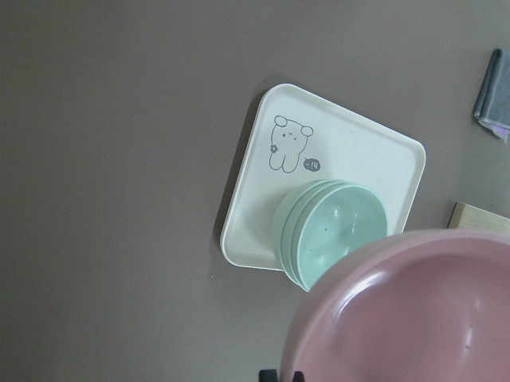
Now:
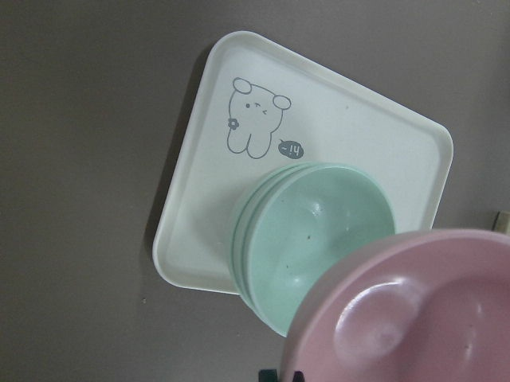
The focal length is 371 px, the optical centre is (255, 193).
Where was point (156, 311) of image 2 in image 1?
[219, 283]
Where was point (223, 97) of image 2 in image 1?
[268, 130]
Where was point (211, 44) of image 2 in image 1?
[262, 92]
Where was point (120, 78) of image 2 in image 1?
[202, 122]
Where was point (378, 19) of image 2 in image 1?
[376, 64]
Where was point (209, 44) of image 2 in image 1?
[260, 93]
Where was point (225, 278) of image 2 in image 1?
[265, 258]
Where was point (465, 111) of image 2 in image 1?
[436, 128]
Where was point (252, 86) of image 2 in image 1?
[287, 121]
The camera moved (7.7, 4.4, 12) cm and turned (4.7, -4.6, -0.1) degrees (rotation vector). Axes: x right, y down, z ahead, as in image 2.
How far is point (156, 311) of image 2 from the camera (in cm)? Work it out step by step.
Same point in image 1: (219, 283)
Lens distortion: small
With the camera's turn undone = (219, 283) rotated by (-4.7, 4.6, 0.1) degrees = (248, 315)
Disparity in x = 248 − 156 = 92 px
Pixels from centre = 248 − 255 = -7 px
Depth = (focal length × move right − pixels from centre × move ahead) / disparity = (371 × 7.7 − (-7) × 12) / 92 = (2856.7 − (-84)) / 92 = 2940.7 / 92 = 32.0 cm
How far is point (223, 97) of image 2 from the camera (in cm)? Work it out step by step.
Same point in image 1: (268, 130)
Lens distortion: small
With the camera's turn undone = (268, 130) rotated by (-4.7, 4.6, 0.1) degrees = (298, 161)
Disparity in x = 298 − 223 = 75 px
Pixels from centre = 298 − 255 = 43 px
Depth = (focal length × move right − pixels from centre × move ahead) / disparity = (371 × 7.7 − 43 × 12) / 75 = (2856.7 − 516) / 75 = 2340.7 / 75 = 31.2 cm
